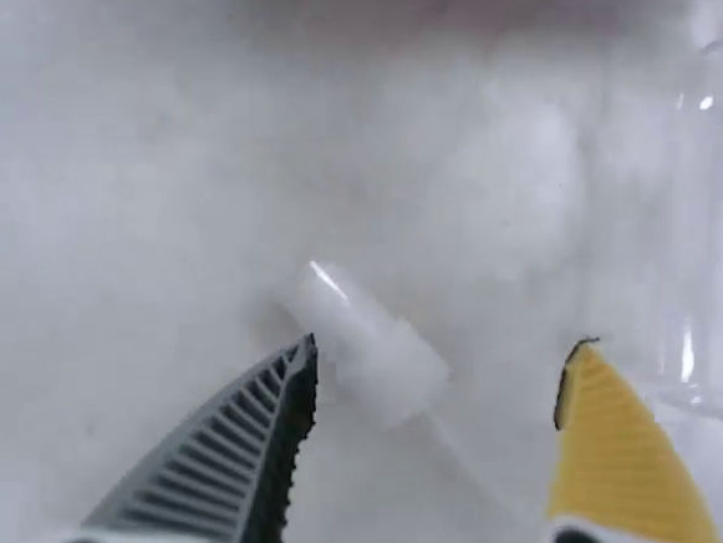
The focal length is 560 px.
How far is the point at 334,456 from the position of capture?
149mm

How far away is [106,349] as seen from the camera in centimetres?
13.7

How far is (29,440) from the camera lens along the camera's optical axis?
0.436ft

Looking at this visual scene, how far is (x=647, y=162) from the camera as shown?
0.173 metres

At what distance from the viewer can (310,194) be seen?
5.88 inches

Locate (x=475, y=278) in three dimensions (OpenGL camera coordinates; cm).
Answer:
(3.2, -0.2, -15.9)

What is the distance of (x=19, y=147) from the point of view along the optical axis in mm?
135

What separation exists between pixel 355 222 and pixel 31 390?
89 millimetres

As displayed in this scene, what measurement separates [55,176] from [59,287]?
0.089 feet

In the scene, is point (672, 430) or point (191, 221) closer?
point (191, 221)

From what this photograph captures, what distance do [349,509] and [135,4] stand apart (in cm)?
14.2

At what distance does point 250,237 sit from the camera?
0.478 feet

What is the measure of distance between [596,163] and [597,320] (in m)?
0.047

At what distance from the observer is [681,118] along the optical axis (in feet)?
0.580

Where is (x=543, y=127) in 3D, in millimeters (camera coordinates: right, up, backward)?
(54, 42, -166)

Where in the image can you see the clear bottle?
(717, 213)

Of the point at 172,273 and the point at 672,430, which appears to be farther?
the point at 672,430
